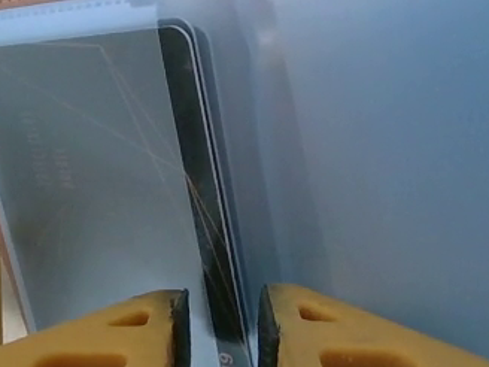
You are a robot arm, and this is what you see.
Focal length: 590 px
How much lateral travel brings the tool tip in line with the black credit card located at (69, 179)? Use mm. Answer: 29 mm to the left, more or less.
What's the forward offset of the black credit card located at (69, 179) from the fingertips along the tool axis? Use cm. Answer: I'd say 2.1 cm.
